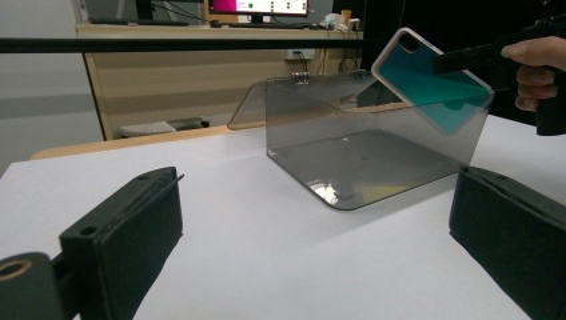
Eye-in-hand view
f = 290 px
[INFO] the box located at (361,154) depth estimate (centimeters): 25.2
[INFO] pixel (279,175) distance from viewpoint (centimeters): 34.1
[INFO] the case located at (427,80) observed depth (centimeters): 37.2
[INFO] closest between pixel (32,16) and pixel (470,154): pixel (470,154)
